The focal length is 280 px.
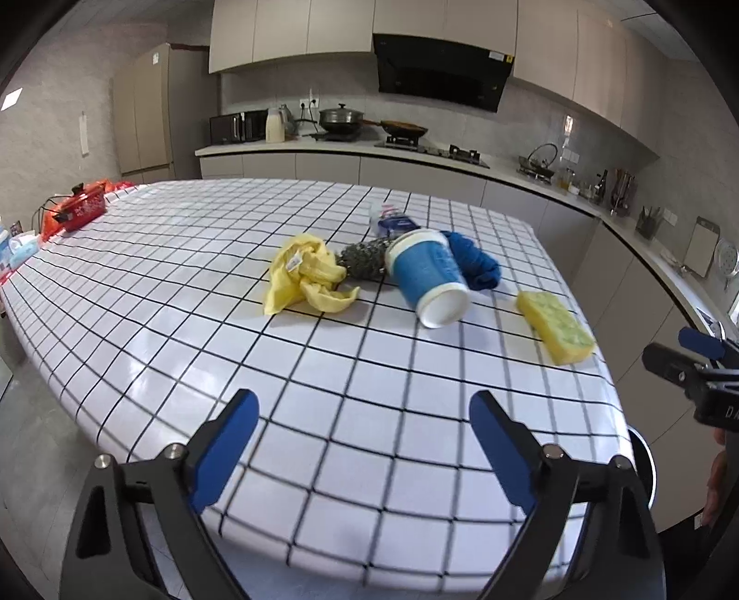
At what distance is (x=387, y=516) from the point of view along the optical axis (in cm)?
13.9

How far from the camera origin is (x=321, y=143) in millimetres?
1564

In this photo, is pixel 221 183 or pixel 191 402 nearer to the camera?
pixel 191 402

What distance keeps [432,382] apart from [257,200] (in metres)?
0.50

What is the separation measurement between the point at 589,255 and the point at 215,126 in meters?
2.89

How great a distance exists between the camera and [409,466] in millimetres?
166

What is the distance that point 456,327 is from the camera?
27.1 centimetres

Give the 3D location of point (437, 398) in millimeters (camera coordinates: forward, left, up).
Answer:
(208, -60, -65)

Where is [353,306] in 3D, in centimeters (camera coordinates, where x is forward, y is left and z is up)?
(28.4, 0.7, 0.8)

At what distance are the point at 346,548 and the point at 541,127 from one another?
7.994 ft

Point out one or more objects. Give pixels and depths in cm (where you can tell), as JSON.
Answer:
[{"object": "blue paper cup", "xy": [429, 276], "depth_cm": 24.7}, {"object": "blue cloth", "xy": [478, 260], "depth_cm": 31.1}, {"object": "round bin", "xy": [644, 454]}, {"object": "crumpled yellow cloth", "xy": [304, 274], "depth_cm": 26.0}, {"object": "steel scourer", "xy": [364, 260], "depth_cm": 29.8}, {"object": "red pot", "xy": [80, 207]}]

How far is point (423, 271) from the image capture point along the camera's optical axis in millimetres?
252

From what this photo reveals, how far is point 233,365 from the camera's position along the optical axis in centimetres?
21.8

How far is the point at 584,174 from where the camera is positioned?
4.970 ft

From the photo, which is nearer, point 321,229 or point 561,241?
point 321,229

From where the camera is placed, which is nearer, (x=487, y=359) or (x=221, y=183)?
(x=487, y=359)

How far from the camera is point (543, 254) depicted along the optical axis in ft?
1.45

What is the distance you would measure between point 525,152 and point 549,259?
1866 mm
